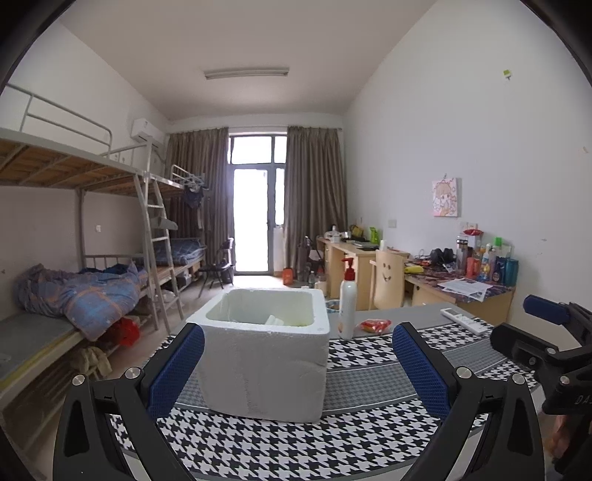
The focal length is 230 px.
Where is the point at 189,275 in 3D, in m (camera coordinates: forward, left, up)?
(3.165, 1.630, -0.268)

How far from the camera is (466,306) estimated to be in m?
0.741

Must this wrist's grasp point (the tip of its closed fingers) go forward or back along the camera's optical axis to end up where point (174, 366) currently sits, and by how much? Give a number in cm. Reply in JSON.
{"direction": "back", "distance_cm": 5.5}

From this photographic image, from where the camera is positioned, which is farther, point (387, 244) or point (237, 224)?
point (237, 224)

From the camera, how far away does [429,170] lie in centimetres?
163.1

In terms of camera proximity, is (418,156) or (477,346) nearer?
(477,346)

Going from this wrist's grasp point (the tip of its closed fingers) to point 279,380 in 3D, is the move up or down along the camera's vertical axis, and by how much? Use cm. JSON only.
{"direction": "down", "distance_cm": 11.4}

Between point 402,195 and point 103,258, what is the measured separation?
329.8 cm

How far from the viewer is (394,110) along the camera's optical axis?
2007 millimetres

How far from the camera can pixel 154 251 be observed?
2.787 m

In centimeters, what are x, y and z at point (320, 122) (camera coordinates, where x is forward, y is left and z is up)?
(374.0, -42.3, 254.7)

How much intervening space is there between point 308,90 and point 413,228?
8.964 feet

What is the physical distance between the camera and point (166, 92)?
7.942 feet

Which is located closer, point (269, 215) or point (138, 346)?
point (138, 346)

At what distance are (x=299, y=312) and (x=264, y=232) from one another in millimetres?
3781

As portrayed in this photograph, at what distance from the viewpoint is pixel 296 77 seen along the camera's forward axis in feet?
8.372

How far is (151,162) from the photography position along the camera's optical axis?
120.50 inches

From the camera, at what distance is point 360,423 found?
0.261 m

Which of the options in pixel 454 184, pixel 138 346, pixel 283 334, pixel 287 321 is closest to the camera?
pixel 283 334

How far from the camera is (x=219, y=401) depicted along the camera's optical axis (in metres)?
0.263

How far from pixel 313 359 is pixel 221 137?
4236 millimetres

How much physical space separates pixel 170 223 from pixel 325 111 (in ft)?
11.218

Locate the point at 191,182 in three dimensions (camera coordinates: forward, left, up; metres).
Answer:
(2.772, 1.464, 1.031)

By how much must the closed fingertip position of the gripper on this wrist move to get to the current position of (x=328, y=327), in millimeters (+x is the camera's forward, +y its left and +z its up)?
(126, -35, -47)

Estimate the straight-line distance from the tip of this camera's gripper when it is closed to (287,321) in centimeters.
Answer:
27.1

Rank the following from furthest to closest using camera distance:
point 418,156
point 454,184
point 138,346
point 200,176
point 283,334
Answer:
1. point 200,176
2. point 418,156
3. point 138,346
4. point 454,184
5. point 283,334
